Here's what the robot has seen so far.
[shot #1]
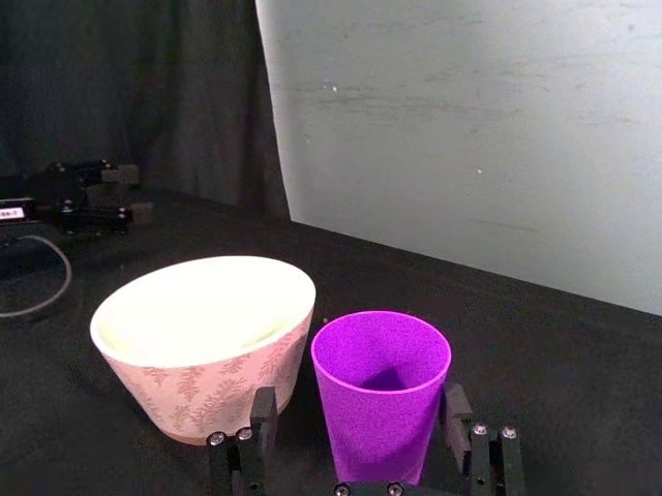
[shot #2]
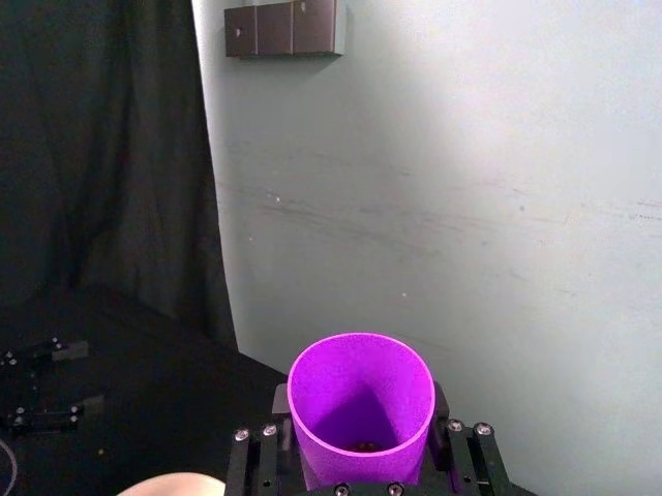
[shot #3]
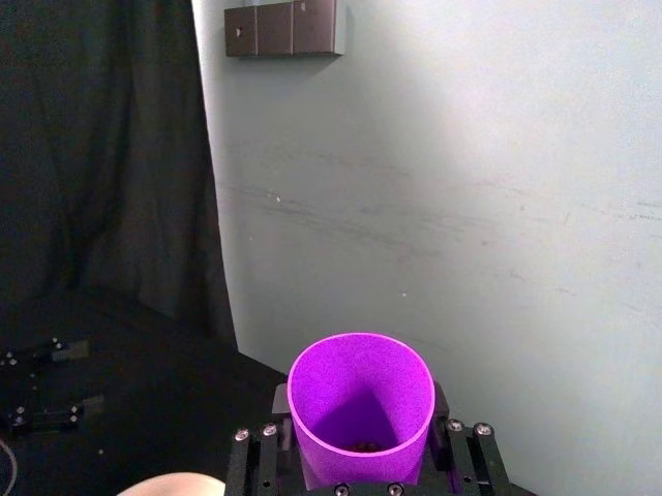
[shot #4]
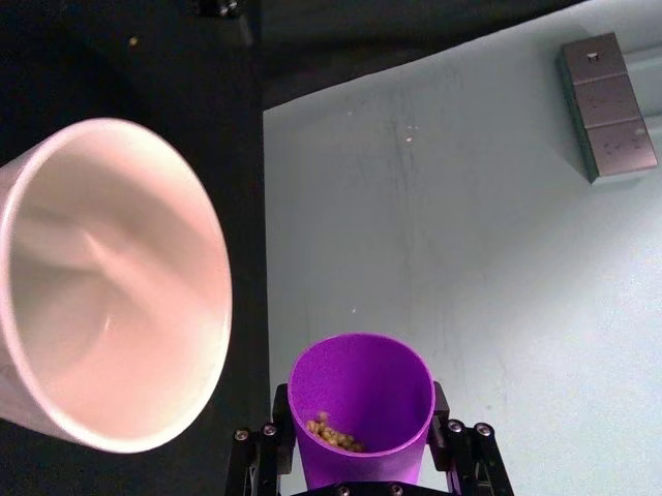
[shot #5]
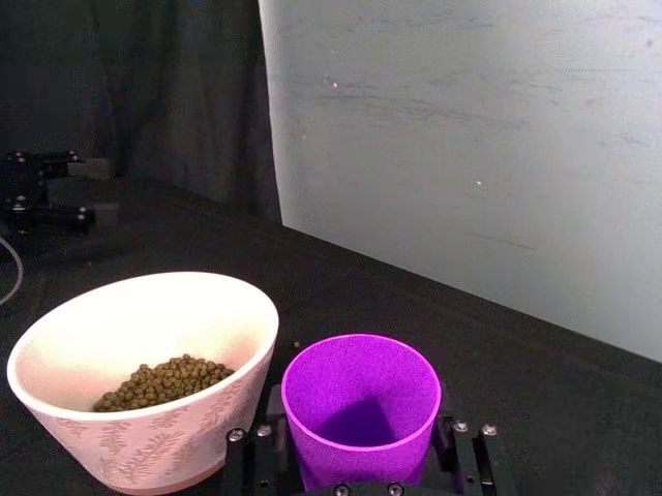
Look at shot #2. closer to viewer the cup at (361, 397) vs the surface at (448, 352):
cup at (361, 397)
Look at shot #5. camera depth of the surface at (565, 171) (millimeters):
589
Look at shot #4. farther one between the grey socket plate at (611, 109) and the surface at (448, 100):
surface at (448, 100)
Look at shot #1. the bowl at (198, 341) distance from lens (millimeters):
309
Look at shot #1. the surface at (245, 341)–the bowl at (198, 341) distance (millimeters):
36
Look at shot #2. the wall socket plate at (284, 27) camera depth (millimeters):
754
